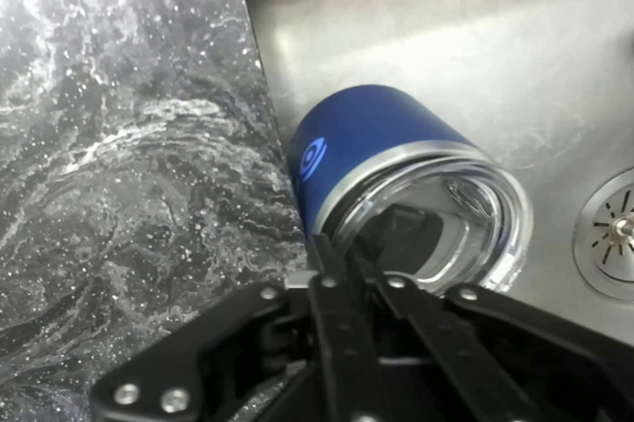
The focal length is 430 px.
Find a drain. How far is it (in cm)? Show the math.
Location: (606, 236)
Edges: (606, 183), (606, 294)
Size in pixels = 294 − 183 = 111 px
Real size ≈ 9.1 cm
Depth = focal length × real size ÷ size in pixels = 430 × 9.1 ÷ 111 = 35.3 cm
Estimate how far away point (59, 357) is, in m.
0.217
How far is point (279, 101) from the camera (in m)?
0.318
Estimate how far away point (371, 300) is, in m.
0.132
